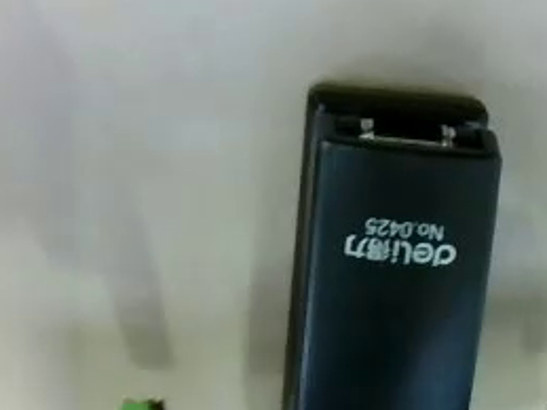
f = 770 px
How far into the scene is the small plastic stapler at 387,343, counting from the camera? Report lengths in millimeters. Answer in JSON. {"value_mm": 113}
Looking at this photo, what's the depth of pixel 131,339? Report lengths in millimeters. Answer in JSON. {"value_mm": 159}
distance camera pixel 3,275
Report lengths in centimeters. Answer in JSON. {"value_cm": 16}
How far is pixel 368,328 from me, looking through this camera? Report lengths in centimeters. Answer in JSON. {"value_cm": 11}
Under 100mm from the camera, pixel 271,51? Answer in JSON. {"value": false}
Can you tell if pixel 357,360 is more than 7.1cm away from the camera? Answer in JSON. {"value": true}
